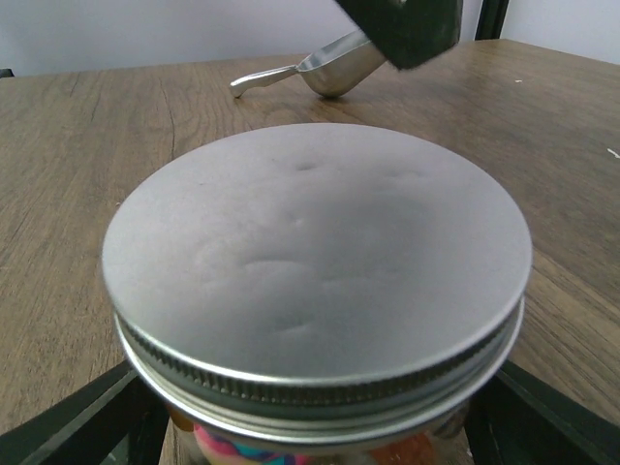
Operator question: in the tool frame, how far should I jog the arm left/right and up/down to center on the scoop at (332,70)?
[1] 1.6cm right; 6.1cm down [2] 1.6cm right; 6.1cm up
2
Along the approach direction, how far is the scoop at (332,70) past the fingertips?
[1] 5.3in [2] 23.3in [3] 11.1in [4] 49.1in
3
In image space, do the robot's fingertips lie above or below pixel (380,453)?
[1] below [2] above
2
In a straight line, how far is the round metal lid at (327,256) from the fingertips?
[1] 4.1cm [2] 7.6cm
1
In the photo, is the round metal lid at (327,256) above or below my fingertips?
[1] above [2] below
1
